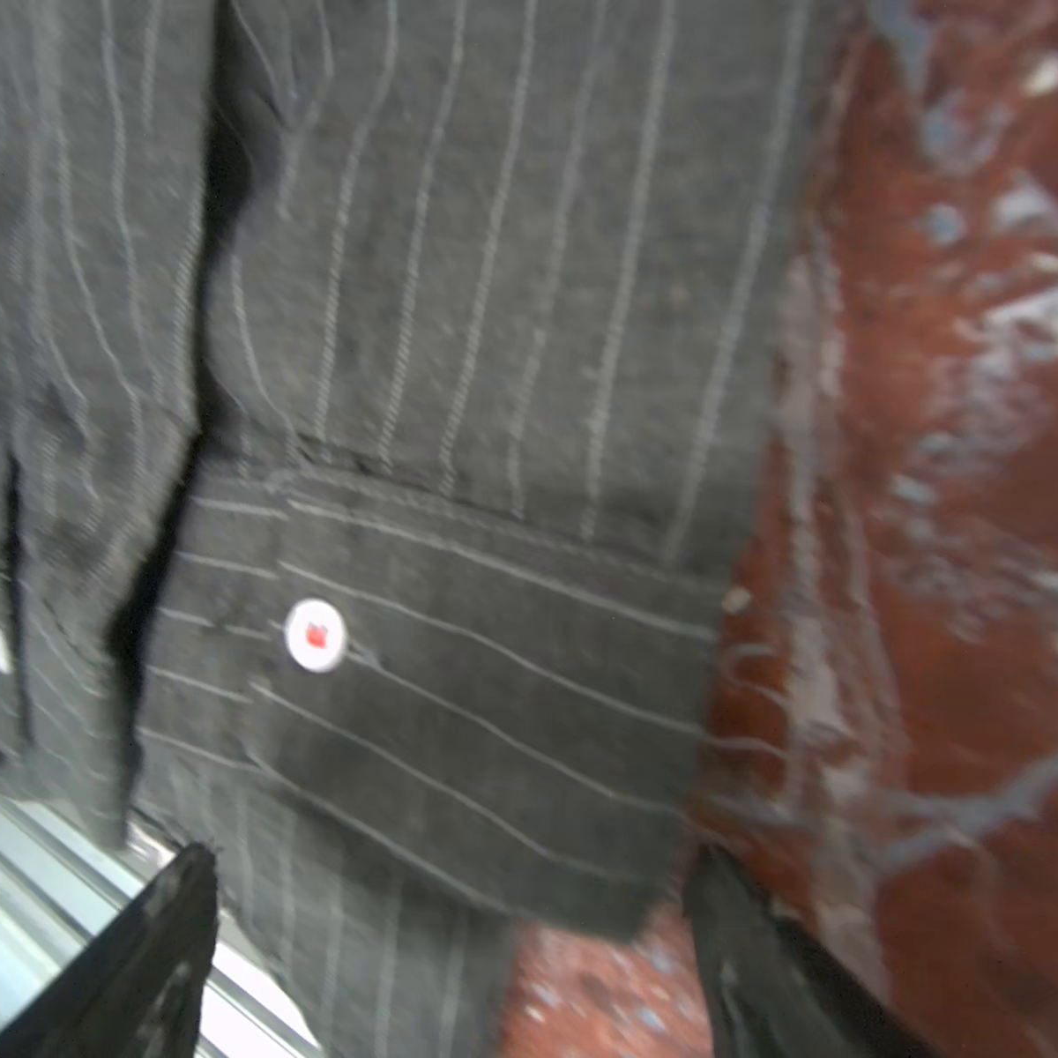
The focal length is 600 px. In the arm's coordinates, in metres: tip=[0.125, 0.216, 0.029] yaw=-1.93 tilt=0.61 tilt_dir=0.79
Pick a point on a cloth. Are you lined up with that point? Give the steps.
Cloth: at (317, 292)
Going straight down, the gripper lands at: (446, 863)
Gap right in the image ~ -0.028 m
Gap up in the image ~ 0.085 m
Image right, in the arm's axes = (cos(yaw), sin(yaw)) = (cos(-1.93), sin(-1.93)) = (-0.352, -0.936)
Image up, in the arm's axes = (-sin(yaw), cos(yaw)) = (0.936, -0.352)
Move = gap right * image right + gap up * image up = -0.028 * (-0.352, -0.936) + 0.085 * (0.936, -0.352) = (0.089, -0.004) m
New position = tip + move = (0.125, 0.216) + (0.089, -0.004) = (0.214, 0.212) m
Distance to move = sqrt(0.089**2 + (-0.004)**2) = 0.089 m
Lined up (within 0.02 m)? 0.089 >= 0.02, so no
